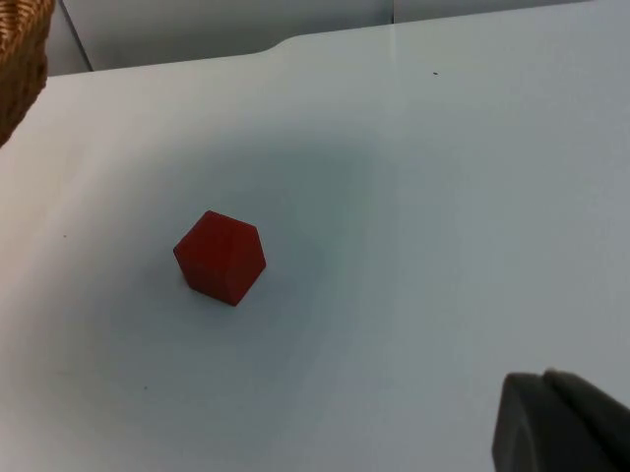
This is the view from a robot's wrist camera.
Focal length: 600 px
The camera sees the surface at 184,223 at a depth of 56.5 cm.
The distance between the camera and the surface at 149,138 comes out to 65.3 cm.
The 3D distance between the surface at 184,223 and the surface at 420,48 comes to 35.7 cm.
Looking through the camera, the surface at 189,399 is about 44.7 cm away.
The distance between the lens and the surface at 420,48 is 70.9 cm.
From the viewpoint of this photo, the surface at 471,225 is 52.7 cm away.
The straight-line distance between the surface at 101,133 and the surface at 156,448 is 38.4 cm.
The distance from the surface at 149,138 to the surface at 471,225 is 35.5 cm.
